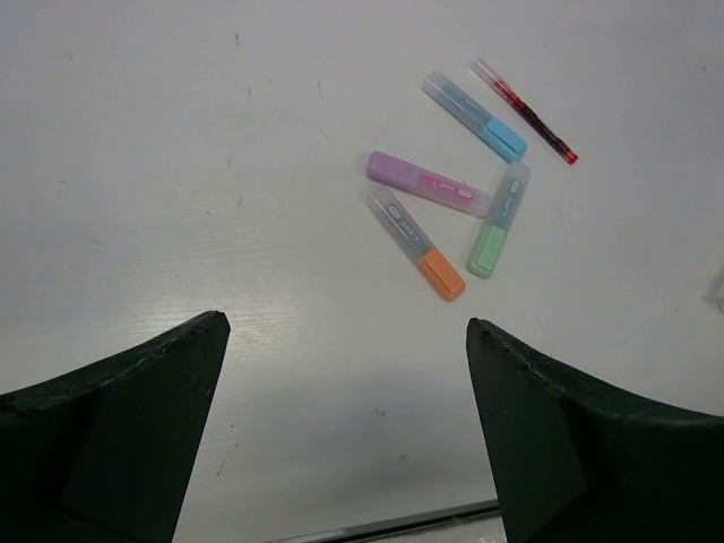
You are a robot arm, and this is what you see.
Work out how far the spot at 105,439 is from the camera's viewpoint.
Roughly 3.2 inches
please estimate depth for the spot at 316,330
Roughly 14.4 inches
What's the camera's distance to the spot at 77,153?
Roughly 14.2 inches
